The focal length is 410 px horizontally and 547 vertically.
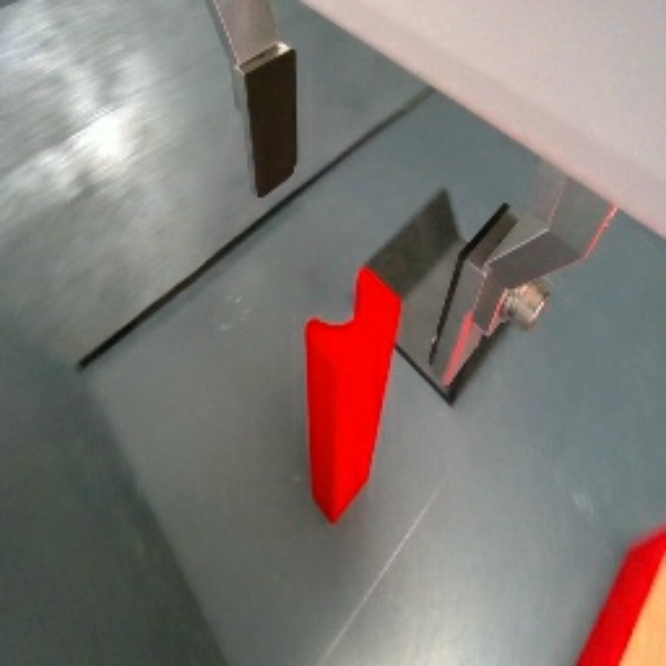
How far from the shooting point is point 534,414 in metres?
0.322

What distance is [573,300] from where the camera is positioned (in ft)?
1.224

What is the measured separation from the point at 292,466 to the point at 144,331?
0.163 metres

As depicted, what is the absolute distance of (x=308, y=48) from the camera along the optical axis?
42.4 centimetres

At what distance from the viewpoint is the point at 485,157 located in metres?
0.467

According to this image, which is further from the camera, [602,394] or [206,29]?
[206,29]

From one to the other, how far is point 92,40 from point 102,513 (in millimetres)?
281

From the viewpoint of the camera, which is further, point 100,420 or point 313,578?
point 100,420

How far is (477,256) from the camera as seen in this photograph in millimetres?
106

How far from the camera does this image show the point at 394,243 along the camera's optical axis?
0.355 meters

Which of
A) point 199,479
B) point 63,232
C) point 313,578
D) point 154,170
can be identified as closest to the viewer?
point 313,578

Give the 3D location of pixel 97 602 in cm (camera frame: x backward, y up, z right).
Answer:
(-21.6, -10.7, -12.2)

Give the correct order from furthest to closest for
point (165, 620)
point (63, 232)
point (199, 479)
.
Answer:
point (63, 232) > point (199, 479) > point (165, 620)

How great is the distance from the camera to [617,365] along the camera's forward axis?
0.342 metres

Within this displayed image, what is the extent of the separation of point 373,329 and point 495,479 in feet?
0.602

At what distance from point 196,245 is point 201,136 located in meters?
0.076

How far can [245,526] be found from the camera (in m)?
0.282

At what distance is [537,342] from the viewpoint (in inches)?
13.89

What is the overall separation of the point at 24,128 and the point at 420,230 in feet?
1.071

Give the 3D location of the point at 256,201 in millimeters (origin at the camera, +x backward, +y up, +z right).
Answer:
(-402, 99, -68)

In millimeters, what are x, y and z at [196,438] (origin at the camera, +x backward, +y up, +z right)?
(-311, -59, -99)

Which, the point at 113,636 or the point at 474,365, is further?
the point at 474,365

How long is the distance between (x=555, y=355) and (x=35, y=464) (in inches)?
15.40
